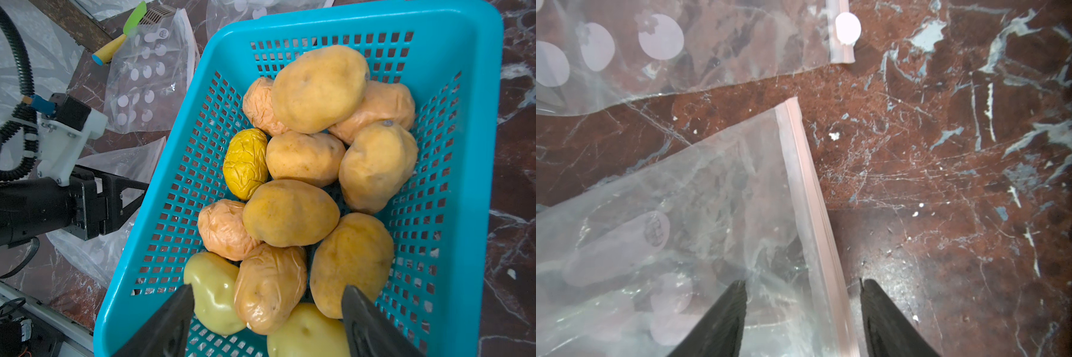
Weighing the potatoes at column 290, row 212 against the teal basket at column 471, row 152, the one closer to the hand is the potatoes.
